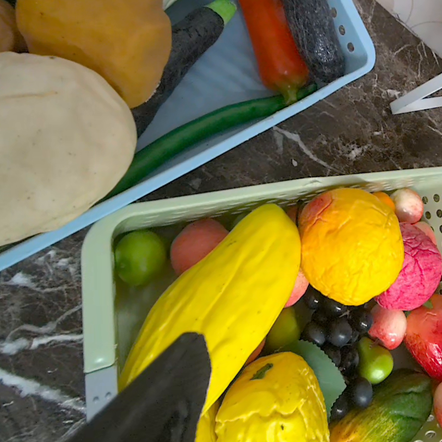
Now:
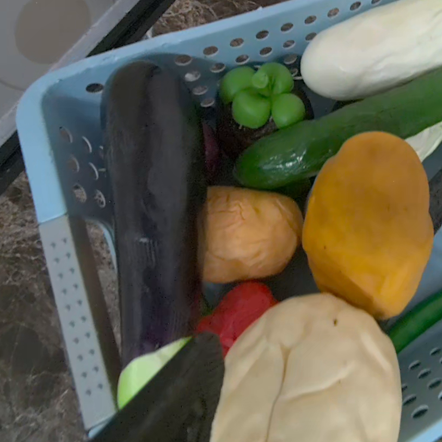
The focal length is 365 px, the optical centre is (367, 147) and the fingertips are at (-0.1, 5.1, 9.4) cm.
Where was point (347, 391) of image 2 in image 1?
[67, 100]
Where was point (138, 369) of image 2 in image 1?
out of view
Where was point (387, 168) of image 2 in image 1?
out of view
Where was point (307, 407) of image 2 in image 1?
[16, 103]
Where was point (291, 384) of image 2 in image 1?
out of view
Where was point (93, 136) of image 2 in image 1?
out of view
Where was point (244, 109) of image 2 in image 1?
out of view
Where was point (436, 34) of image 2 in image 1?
out of view
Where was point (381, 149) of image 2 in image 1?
out of view
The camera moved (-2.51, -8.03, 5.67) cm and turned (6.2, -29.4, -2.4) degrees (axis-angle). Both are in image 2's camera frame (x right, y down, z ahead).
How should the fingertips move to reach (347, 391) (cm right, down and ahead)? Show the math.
Same point in image 1: (67, 100)
Lens distortion: small
Without the rotation = (67, 100) rotated by (-6.2, 29.4, 2.4) degrees = (305, 140)
Shift in y = 140 − 391 = -251 px
Pixels from centre = 140 − 147 = -7 px
Depth = (focal length × move down − pixels from centre × move ahead) / shift = (365 × (-8.03) − (-7) × 5.67) / (-251) = (-2930.95 − (-39.69)) / (-251) = -2891.26 / (-251) = 11.5 cm
Right of the camera ≈ -0.6 cm
Down from the camera ≈ 7.2 cm
Offset = (right, down, depth) − fingertips = (-0.6, 7.2, 11.5) − (-0.1, 5.1, 9.4) = (-0.5, 2.1, 2.1) cm
Would closing now pinch that exact spot? no
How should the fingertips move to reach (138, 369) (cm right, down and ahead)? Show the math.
Same point in image 1: out of view, so can't triangulate
Depth by eye ≈ 13.5 cm
Right of the camera ≈ -8.5 cm
Down from the camera ≈ 7.7 cm
Offset = (right, down, depth) − fingertips = (-8.5, 7.7, 13.5) − (-0.1, 5.1, 9.4) = (-8.4, 2.6, 4.1) cm
Would closing now pinch that exact spot? no
